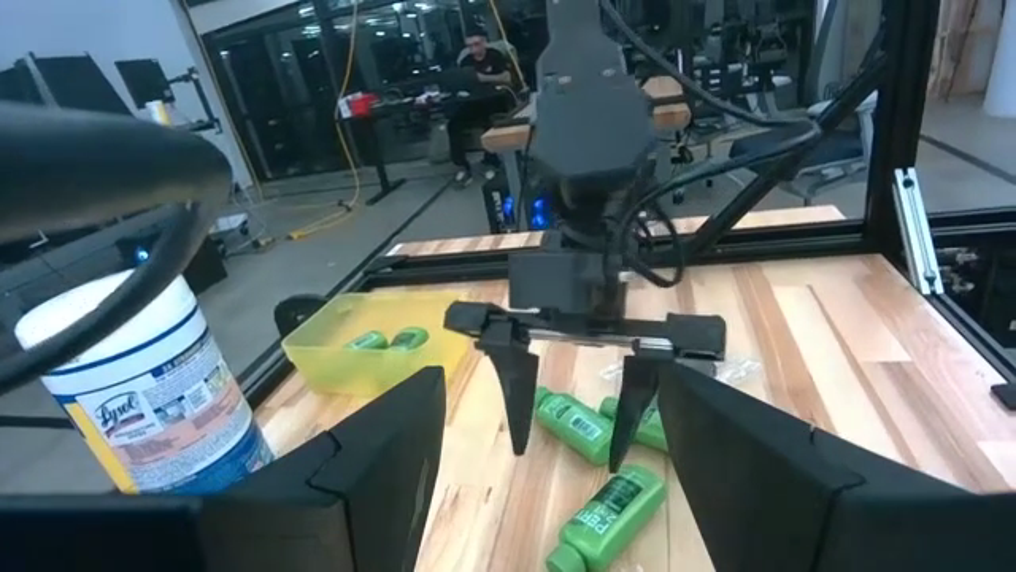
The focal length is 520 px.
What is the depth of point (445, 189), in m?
4.48
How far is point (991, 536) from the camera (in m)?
0.04
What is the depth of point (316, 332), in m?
0.61
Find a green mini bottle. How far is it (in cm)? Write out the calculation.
Pixel: (569, 420)
Opposite edges: (562, 439), (585, 405)
Size in pixels = √((585 - 562)² + (439 - 405)²) = 41 px
True size ≈ 3.6 cm
Distance = focal length · true size / size in pixels = 520 · 3.6 / 41 = 45.7 cm
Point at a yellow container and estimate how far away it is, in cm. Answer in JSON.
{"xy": [354, 372], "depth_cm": 56.1}
